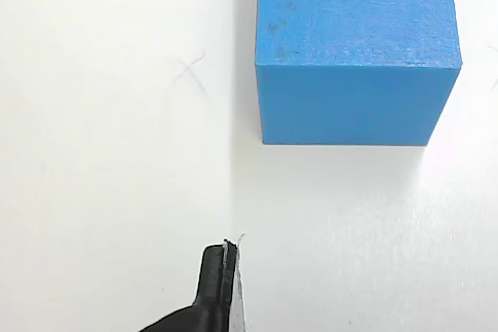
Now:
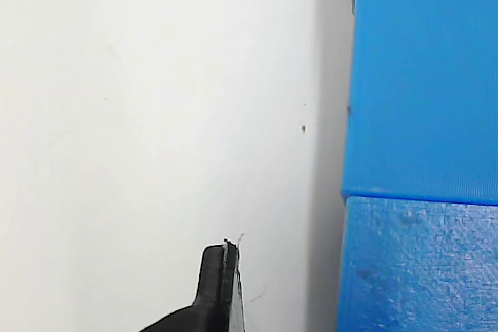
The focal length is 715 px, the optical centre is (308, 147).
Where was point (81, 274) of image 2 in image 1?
[61, 64]
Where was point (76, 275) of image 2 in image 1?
[57, 66]
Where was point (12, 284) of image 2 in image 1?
[6, 81]
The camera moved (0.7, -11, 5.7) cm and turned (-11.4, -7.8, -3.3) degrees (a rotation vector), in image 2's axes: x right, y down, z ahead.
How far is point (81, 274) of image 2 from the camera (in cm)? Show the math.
Match in image 1: (61, 64)
Lens distortion: too large to triangulate
Estimated depth ≈ 16.8 cm
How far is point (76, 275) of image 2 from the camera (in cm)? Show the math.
Match in image 1: (57, 66)
Lens distortion: too large to triangulate
Estimated depth ≈ 16.8 cm
